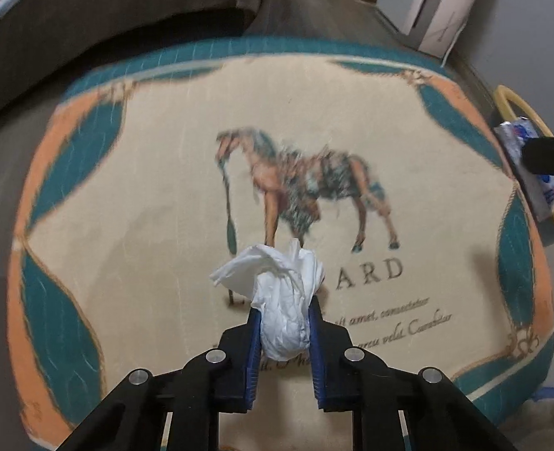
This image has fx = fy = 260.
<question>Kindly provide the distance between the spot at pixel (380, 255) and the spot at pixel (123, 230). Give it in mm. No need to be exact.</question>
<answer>about 169 millimetres</answer>
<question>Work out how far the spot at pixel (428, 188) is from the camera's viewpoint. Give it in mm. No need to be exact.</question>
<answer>about 176 millimetres</answer>
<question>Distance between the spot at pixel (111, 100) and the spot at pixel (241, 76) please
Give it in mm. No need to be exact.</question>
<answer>about 131 millimetres</answer>
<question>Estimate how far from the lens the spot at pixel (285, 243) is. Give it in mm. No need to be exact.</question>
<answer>about 152 millimetres</answer>
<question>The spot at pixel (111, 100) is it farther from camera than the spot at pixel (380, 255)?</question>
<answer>yes</answer>
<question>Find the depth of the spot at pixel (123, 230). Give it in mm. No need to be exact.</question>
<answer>about 149 millimetres</answer>
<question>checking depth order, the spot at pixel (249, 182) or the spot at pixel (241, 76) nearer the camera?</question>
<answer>the spot at pixel (249, 182)</answer>
